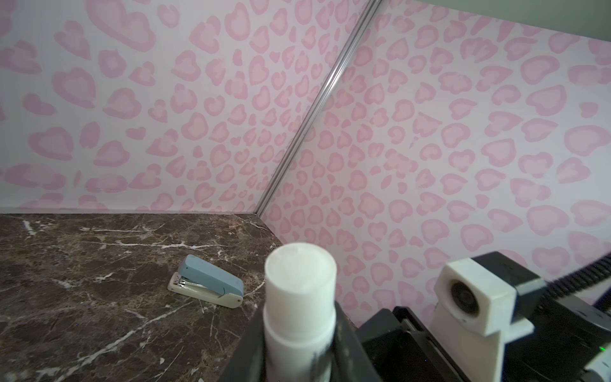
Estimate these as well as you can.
The stapler seen at (200, 280) — real length? Use cm. Return JSON.
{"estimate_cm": 13.7}
How much distance separates the camera from the stapler seen at (200, 280)? Use cm. Return JSON.
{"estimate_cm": 43.1}
Distance from the stapler seen at (200, 280) to the white glue stick seen at (300, 265)? Use cm. Return JSON.
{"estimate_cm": 43.9}
Depth reading at the white glue stick seen at (300, 265)? Use cm. Return JSON.
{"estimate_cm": 6.7}
